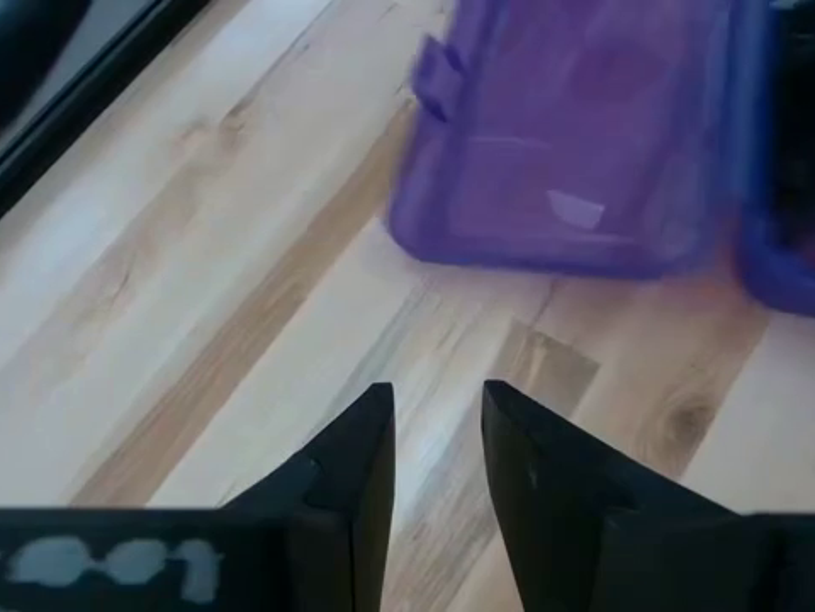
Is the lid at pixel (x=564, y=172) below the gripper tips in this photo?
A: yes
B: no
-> B
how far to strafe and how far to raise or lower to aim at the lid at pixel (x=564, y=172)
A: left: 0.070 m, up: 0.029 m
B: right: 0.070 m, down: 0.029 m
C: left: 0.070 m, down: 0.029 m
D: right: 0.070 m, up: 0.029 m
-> D
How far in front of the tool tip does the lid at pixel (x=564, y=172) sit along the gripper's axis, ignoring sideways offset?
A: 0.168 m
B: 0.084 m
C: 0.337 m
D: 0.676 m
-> A
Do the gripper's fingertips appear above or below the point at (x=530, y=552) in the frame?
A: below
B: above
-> B
